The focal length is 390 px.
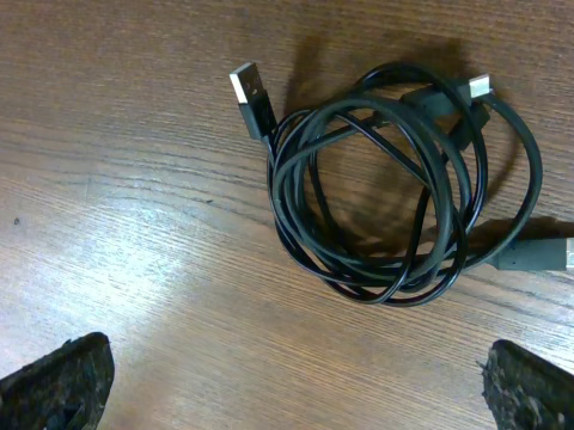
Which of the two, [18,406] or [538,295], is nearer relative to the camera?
[18,406]

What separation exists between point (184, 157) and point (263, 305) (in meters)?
0.09

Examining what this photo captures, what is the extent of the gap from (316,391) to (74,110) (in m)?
0.21

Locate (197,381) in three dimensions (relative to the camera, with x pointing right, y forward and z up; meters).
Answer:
(-0.058, 0.256, -0.109)

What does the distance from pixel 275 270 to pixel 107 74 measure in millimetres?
134

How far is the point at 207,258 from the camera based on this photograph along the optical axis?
0.719 ft

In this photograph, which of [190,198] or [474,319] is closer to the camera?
[474,319]

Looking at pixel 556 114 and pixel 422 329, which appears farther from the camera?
pixel 422 329

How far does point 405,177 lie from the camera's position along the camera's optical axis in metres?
0.17

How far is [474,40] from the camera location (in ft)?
0.46

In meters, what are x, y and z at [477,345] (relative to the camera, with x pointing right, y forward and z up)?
(0.089, 0.178, -0.061)

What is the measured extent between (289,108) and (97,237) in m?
0.15

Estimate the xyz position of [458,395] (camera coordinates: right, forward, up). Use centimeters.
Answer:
(8.6, 18.9, -9.1)

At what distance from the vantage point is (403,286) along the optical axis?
0.534 ft

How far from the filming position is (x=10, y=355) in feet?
1.08

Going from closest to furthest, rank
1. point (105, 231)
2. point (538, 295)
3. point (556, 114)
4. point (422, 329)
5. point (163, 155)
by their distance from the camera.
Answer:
point (556, 114)
point (538, 295)
point (422, 329)
point (163, 155)
point (105, 231)

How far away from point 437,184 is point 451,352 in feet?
0.33

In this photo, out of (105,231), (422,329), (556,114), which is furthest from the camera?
(105,231)

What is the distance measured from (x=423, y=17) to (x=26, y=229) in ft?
0.90

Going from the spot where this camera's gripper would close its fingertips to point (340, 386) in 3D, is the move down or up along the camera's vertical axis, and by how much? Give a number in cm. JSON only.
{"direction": "down", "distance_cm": 6.1}

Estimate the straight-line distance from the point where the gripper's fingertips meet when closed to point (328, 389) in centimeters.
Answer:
14.1

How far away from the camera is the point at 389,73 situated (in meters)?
0.15

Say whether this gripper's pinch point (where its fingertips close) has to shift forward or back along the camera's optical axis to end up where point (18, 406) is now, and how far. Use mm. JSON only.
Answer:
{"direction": "back", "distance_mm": 29}

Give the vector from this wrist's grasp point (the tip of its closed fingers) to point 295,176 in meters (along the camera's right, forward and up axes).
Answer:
(0.000, 0.075, 0.052)

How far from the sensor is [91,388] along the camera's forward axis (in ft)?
0.29

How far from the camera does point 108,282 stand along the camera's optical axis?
256mm

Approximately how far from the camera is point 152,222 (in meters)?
0.23
